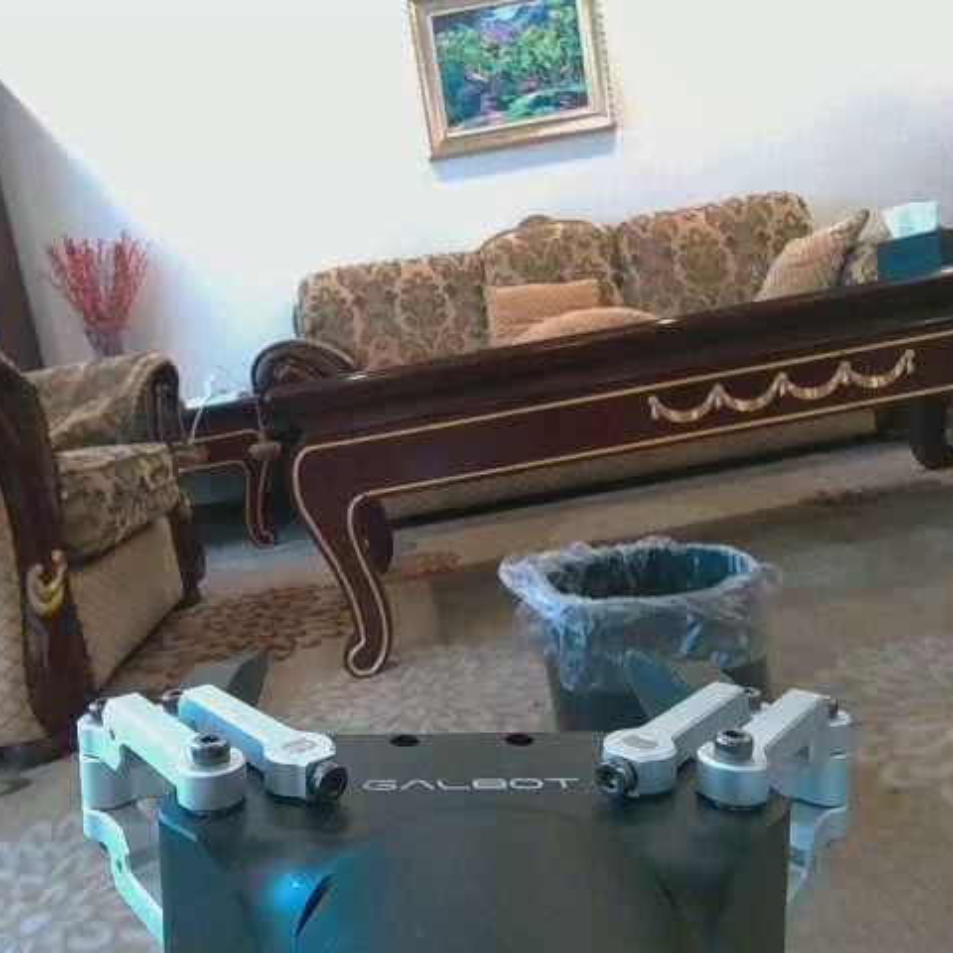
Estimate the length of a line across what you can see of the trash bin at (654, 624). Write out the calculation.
Physical size ≈ 20.7 cm
Opposite edges: (540, 647), (764, 602)
Size in pixels = √((764 − 540)² + (647 − 602)²) = 228 px
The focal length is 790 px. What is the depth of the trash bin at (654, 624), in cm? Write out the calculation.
Depth = focal length × physical size ÷ size in pixels = 790 × 20.7 ÷ 228 = 71.7 cm
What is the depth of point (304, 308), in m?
3.095
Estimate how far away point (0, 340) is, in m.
3.036
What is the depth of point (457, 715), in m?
1.149
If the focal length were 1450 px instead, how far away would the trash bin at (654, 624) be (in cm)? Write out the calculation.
Depth = focal length × physical size ÷ size in pixels = 1450 × 20.7 ÷ 228 = 131.6 cm
